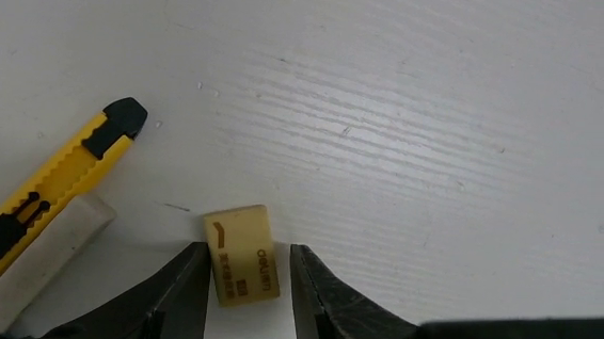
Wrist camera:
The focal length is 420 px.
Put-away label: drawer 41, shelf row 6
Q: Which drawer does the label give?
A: Drawer 41
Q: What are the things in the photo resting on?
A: They are on a pale surface with a faint wood-grain pattern.
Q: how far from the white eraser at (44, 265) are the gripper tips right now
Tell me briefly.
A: 6.6 centimetres, roughly.
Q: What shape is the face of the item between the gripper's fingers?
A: Roughly rectangular
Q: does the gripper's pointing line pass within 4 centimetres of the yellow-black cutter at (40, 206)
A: No.
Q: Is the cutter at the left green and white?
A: No, it's yellow and black.
